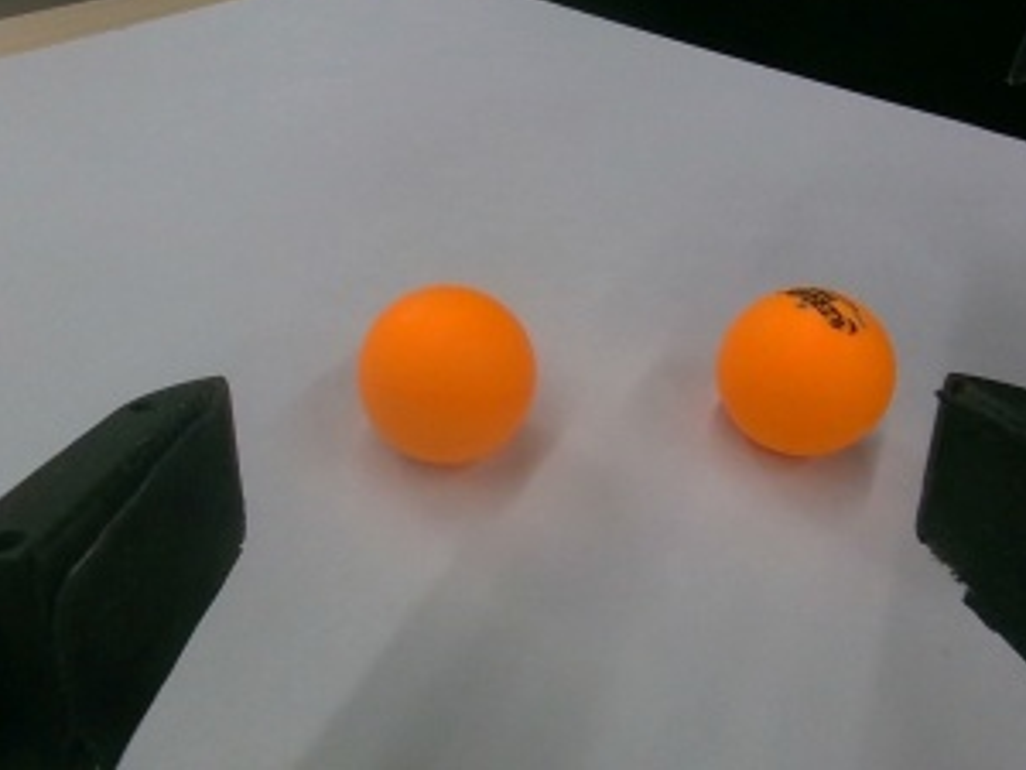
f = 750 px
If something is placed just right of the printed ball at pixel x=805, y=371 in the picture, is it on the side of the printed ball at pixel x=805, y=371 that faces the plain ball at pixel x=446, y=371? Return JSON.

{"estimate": "no"}

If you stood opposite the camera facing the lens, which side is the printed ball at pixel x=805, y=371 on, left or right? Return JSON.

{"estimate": "left"}

